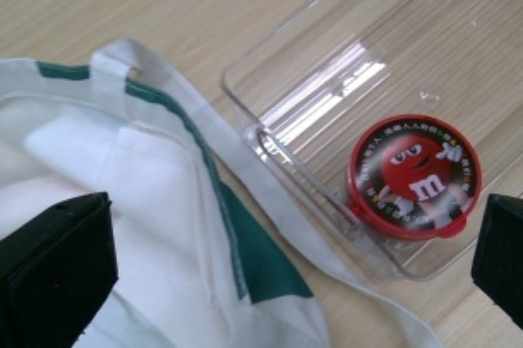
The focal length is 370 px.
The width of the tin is 68 mm.
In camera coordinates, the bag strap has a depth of 253 mm.
